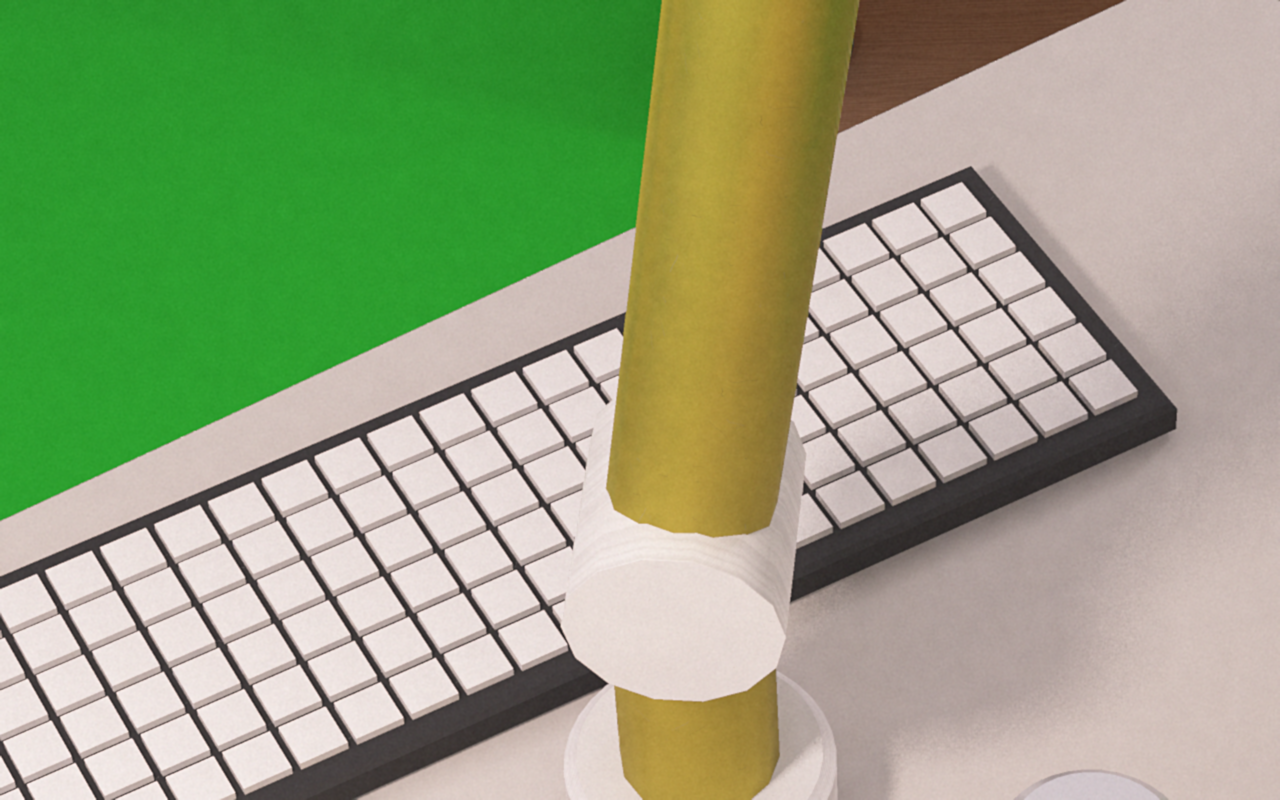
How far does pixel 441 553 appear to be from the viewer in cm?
138.7

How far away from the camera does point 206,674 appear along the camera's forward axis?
135.5cm

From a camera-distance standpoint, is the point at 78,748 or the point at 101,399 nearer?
the point at 78,748

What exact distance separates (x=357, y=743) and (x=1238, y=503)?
296 mm

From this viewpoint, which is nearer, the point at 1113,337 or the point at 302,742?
the point at 302,742

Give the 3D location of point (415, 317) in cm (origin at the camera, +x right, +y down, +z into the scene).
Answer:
(-13.0, -4.8, 253.0)

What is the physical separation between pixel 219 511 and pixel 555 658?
0.411ft

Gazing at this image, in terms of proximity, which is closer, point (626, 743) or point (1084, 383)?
point (626, 743)

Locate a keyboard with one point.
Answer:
[465, 520]

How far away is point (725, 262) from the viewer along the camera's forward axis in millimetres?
1108

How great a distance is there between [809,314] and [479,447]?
0.122 metres

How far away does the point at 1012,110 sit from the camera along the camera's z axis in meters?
1.529

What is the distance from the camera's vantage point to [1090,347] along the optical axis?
1.429 m

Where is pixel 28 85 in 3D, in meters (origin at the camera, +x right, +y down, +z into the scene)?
(-0.376, -0.193, 2.677)

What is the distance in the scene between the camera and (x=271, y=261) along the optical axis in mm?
2566

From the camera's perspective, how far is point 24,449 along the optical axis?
2476 mm

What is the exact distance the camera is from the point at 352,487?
4.617 ft

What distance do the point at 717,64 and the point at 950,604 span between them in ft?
1.189
